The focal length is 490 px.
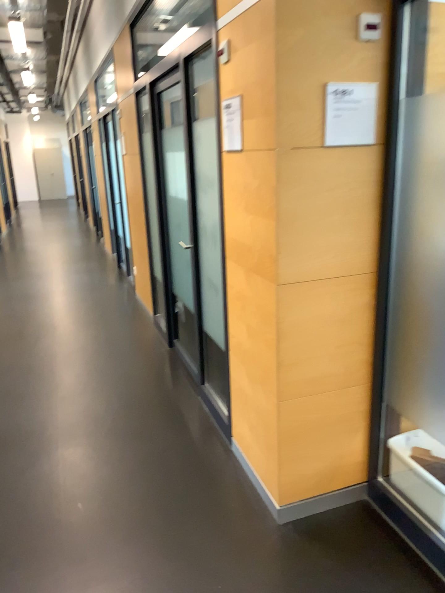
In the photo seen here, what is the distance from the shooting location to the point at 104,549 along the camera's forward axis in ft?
6.66

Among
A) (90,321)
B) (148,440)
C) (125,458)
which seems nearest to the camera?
(125,458)

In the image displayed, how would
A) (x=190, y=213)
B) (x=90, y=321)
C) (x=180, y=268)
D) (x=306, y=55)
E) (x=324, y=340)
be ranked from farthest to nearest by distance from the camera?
(x=90, y=321) → (x=180, y=268) → (x=190, y=213) → (x=324, y=340) → (x=306, y=55)

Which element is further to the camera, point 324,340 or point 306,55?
point 324,340

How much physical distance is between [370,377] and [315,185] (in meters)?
0.88

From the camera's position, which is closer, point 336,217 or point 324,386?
point 336,217

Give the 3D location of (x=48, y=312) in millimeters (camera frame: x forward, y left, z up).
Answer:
(4938, 1734, -228)

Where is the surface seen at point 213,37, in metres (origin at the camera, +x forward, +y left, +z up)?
(2.33, 0.04, 1.20)

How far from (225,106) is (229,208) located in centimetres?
46

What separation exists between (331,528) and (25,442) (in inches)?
68.1

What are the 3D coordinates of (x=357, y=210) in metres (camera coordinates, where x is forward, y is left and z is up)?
(1.88, -0.52, 0.30)

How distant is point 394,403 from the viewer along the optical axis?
2.24 meters

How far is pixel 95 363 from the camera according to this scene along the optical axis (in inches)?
149

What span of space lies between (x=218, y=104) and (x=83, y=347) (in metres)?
2.54

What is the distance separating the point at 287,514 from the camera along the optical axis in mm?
2172

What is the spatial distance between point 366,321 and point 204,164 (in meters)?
1.34

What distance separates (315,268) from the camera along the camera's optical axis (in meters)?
1.89

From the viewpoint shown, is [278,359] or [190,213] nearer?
[278,359]

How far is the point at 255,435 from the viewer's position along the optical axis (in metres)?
2.36

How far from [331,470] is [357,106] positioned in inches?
59.7

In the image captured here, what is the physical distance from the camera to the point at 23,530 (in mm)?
2139

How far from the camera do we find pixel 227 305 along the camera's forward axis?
2543 mm

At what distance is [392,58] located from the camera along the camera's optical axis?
5.80ft
